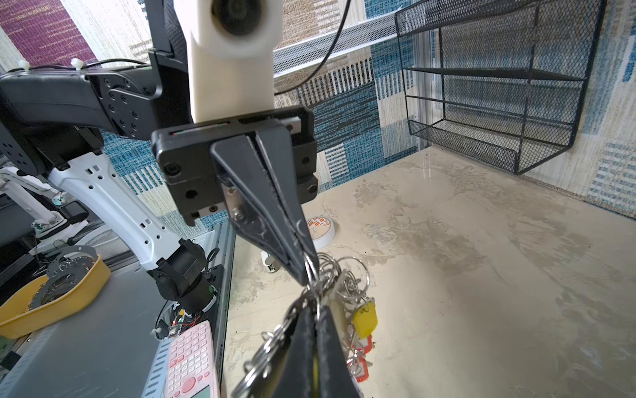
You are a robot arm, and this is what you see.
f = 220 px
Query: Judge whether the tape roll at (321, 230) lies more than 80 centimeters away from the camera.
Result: no
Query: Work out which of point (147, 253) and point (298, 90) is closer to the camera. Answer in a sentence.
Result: The nearer to the camera, of point (147, 253) and point (298, 90), is point (147, 253).
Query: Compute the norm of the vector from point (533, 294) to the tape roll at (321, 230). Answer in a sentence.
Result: A straight line from point (533, 294) to the tape roll at (321, 230) would be 37.4 centimeters long.
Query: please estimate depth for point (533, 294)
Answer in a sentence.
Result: Along the camera's viewing axis, point (533, 294) is 32.0 centimeters out.
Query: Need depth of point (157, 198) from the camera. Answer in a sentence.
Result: The camera sees point (157, 198) at a depth of 68.3 centimeters.
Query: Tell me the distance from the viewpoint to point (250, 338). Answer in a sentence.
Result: The range from the camera to point (250, 338) is 39.5 centimeters.
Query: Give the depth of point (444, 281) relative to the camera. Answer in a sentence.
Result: The distance between the lens and point (444, 281) is 37.5 centimeters.
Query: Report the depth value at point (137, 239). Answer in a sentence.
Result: Point (137, 239) lies at roughly 37.6 centimeters from the camera.
